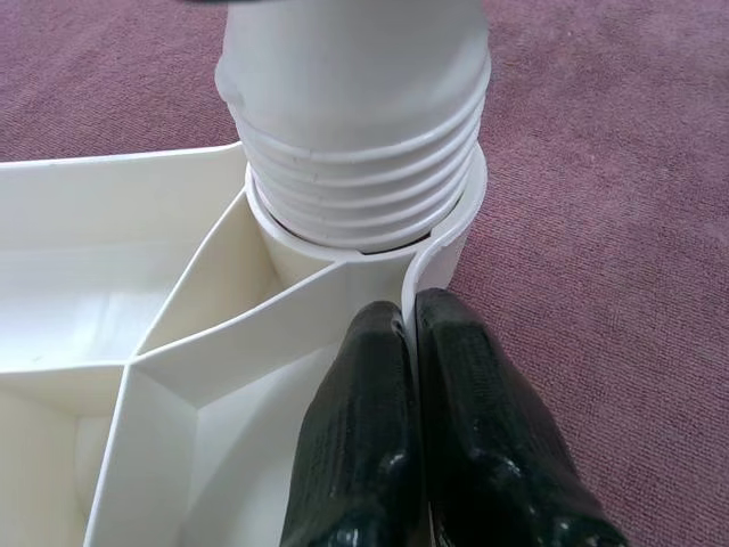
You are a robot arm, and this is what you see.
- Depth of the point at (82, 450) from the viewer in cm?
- The point at (82, 450) sits 15 cm from the camera.
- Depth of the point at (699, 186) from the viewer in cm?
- The point at (699, 186) sits 17 cm from the camera.
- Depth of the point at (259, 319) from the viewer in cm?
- The point at (259, 319) sits 12 cm from the camera.
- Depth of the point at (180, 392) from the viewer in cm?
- The point at (180, 392) sits 14 cm from the camera.
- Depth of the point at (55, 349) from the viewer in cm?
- The point at (55, 349) sits 17 cm from the camera.
